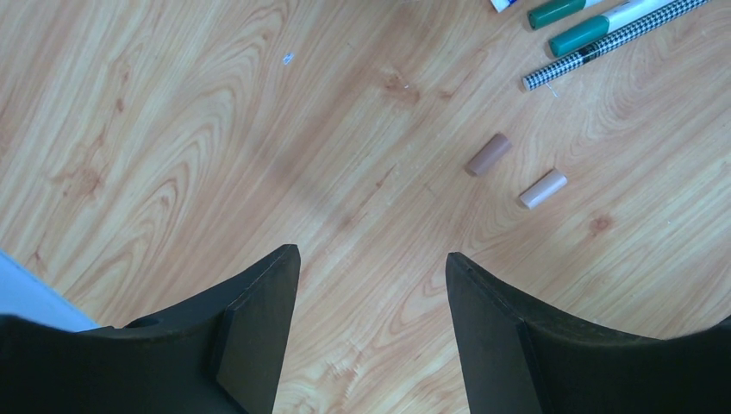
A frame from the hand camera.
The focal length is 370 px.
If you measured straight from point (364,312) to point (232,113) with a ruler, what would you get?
18.1 centimeters
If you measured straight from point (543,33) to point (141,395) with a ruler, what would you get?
27.0 centimeters
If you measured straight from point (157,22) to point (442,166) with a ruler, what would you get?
22.6 centimeters
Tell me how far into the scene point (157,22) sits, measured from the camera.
26.1 centimeters
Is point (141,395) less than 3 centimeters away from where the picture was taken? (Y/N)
N
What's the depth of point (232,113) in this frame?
27.0 centimeters
